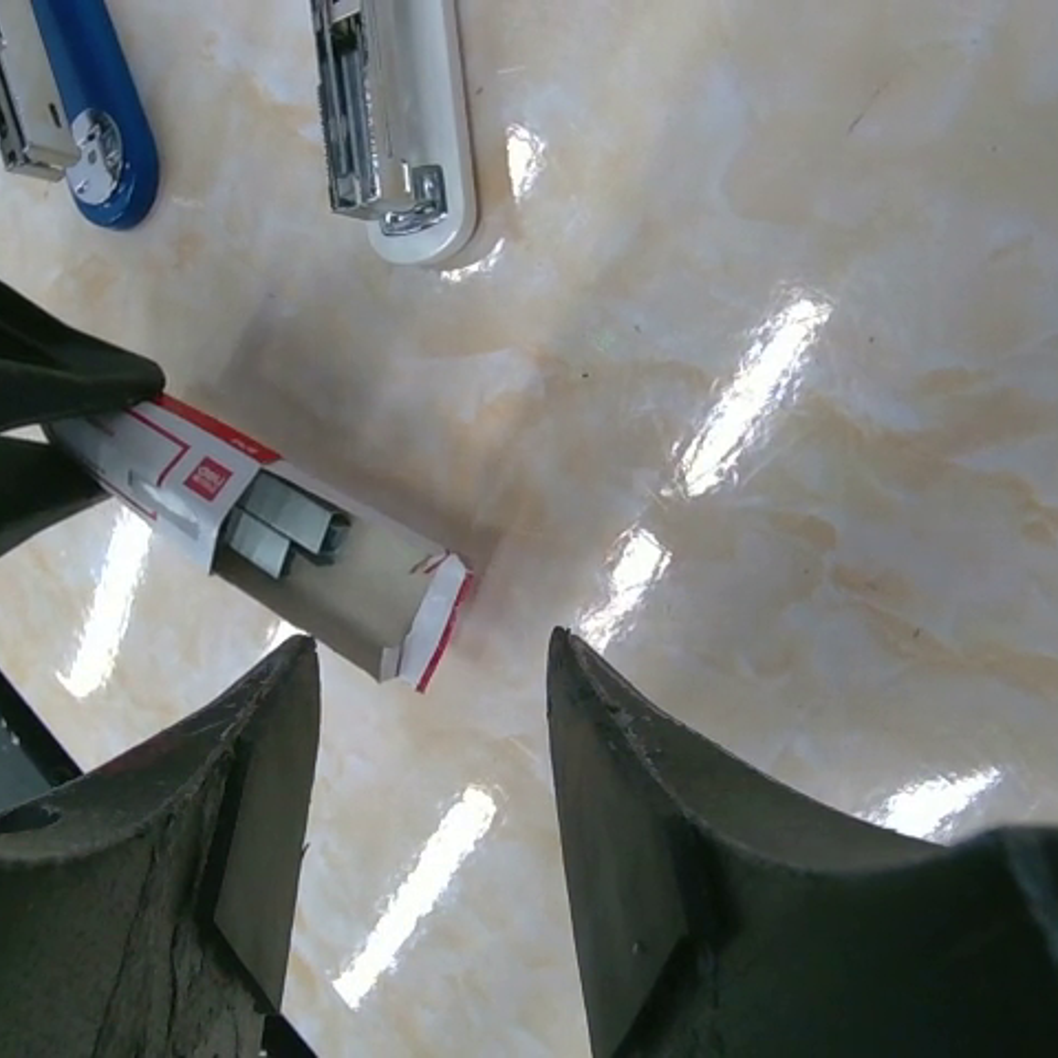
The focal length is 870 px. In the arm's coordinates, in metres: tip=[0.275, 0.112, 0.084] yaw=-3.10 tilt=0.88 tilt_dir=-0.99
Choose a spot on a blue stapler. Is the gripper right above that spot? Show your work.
Blue stapler: at (56, 82)
Spot straight below the gripper: (596, 581)
Gap right in the picture ≈ -0.178 m
Gap up in the picture ≈ 0.142 m
Picture right, in the arm's axes = (cos(yaw), sin(yaw)) = (cos(-3.10), sin(-3.10)) = (-0.999, -0.042)
Picture up, in the arm's axes = (-sin(yaw), cos(yaw)) = (0.042, -0.999)
Move = gap right * picture right + gap up * picture up = -0.178 * (-0.999, -0.042) + 0.142 * (0.042, -0.999) = (0.184, -0.134) m
Goal = tip + move = (0.275, 0.112) + (0.184, -0.134) = (0.459, -0.022) m
Distance to move = sqrt(0.184^2 + (-0.134)^2) = 0.228 m
Lined up (within 0.02 m)? 0.228 >= 0.02, so no
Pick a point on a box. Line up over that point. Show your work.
Box: at (380, 600)
Spot straight below the gripper: (596, 581)
Gap right in the picture ≈ -0.048 m
Gap up in the picture ≈ -0.006 m
Picture right, in the arm's axes = (cos(yaw), sin(yaw)) = (cos(-3.10), sin(-3.10)) = (-0.999, -0.042)
Picture up, in the arm's axes = (-sin(yaw), cos(yaw)) = (0.042, -0.999)
Move = gap right * picture right + gap up * picture up = -0.048 * (-0.999, -0.042) + (-0.006) * (0.042, -0.999) = (0.048, 0.008) m
Goal = tip + move = (0.275, 0.112) + (0.048, 0.008) = (0.323, 0.120) m
Distance to move = sqrt(0.048^2 + 0.008^2) = 0.049 m
Lined up already (within 0.02 m)? 0.049 >= 0.02, so no
